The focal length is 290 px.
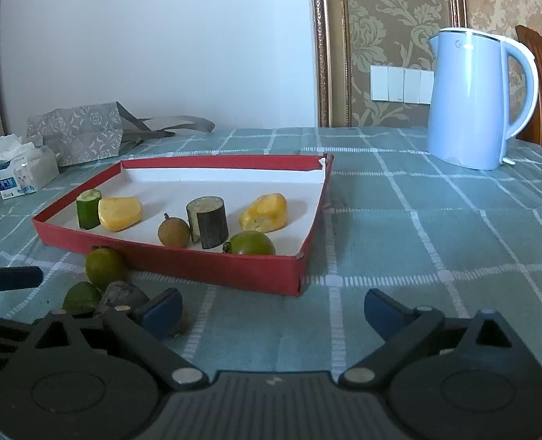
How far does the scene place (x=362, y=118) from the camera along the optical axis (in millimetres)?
682

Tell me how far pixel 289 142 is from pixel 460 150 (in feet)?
1.003

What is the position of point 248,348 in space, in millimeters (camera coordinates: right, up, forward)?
(-14, -77, 165)

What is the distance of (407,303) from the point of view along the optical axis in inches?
7.25

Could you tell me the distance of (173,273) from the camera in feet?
0.725

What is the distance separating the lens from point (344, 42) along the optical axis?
1.928ft

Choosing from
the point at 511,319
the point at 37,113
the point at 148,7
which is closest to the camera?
the point at 511,319

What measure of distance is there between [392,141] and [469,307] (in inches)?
16.20

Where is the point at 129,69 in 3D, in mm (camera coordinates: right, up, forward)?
(-431, 457, 736)

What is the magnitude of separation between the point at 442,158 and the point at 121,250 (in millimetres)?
478

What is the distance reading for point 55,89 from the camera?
2.505ft

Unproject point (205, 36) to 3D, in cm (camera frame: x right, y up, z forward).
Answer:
(-18.2, 50.6, 68.5)

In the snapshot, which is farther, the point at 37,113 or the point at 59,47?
the point at 37,113

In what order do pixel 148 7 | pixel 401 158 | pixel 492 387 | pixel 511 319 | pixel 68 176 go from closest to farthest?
pixel 492 387 < pixel 511 319 < pixel 401 158 < pixel 68 176 < pixel 148 7

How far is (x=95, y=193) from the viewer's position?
30.5 cm

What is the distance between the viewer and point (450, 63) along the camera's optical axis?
1.197ft

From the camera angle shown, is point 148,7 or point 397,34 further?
point 148,7

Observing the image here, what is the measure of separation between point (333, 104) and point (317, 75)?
0.081 metres

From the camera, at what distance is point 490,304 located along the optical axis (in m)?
0.166

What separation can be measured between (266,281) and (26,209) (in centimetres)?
45.9

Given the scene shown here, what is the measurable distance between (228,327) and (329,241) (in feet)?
0.399

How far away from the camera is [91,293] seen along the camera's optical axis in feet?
0.585

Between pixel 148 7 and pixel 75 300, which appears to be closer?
pixel 75 300
